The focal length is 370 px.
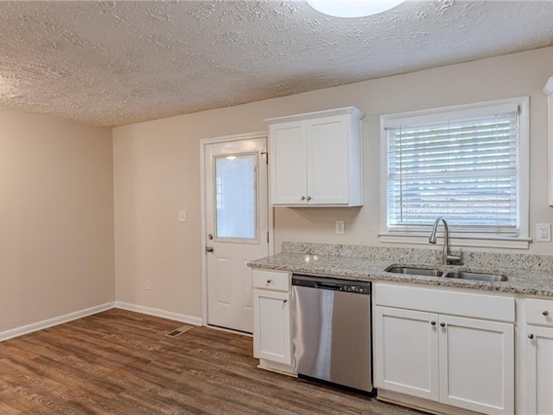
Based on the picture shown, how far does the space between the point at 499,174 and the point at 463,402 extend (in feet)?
5.05

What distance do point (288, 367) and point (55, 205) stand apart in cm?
312

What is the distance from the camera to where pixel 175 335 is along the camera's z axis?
12.2ft

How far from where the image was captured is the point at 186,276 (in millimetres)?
4158

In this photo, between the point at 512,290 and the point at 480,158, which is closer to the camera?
the point at 512,290

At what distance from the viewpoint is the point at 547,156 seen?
253 cm

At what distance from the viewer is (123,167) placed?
183 inches

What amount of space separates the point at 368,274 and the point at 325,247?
785mm

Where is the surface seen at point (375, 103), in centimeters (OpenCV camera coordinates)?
(81, -85, 308)

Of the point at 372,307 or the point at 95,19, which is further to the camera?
the point at 372,307

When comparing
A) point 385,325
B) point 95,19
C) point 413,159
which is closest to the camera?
point 95,19

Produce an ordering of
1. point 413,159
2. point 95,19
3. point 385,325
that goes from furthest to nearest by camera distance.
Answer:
point 413,159 → point 385,325 → point 95,19

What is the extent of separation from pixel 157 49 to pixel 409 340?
8.10 feet

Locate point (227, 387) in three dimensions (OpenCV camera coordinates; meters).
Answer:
(-0.37, 1.33, 2.73)

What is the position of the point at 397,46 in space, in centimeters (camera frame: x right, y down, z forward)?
(78, -104, 241)

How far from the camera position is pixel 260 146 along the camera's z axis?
3.67 meters

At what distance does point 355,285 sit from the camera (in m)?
2.57

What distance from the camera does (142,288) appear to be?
4.51 meters

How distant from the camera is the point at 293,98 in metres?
3.45

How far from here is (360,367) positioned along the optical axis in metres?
2.58

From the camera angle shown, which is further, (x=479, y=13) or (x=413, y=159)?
(x=413, y=159)

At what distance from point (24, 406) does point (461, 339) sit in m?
2.89

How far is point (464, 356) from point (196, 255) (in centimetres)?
275
